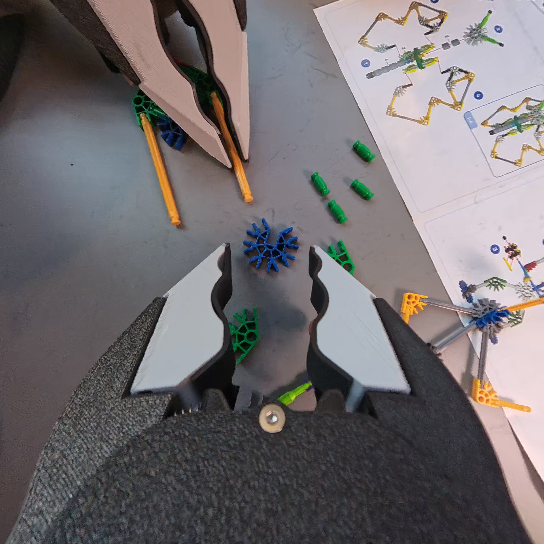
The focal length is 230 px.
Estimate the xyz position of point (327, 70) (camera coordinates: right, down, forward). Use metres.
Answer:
(0.043, -0.157, 0.177)

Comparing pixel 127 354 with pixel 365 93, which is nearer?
pixel 127 354

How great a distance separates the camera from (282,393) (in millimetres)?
151

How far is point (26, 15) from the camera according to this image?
0.179m

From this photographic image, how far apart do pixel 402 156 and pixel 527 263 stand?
0.116 meters

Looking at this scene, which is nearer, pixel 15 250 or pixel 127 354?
pixel 127 354

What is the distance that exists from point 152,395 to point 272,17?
10.50 inches

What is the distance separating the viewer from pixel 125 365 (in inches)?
2.65

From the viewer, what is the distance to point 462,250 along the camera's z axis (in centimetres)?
16.2

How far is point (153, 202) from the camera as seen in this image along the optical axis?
165mm

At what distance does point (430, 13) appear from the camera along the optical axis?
18.1 cm

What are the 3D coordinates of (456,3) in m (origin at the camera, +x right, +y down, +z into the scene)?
(0.147, -0.214, 0.182)

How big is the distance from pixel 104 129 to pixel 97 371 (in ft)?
0.610

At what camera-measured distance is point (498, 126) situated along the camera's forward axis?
171 millimetres

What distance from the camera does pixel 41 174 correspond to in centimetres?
16.6

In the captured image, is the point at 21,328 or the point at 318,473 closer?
the point at 318,473

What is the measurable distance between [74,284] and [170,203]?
0.086 metres
